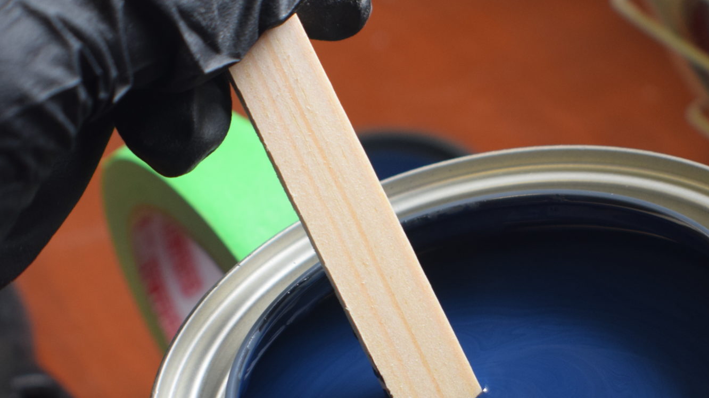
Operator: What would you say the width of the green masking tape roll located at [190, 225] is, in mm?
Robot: 35
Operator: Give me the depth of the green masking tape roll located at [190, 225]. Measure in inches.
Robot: 11.8
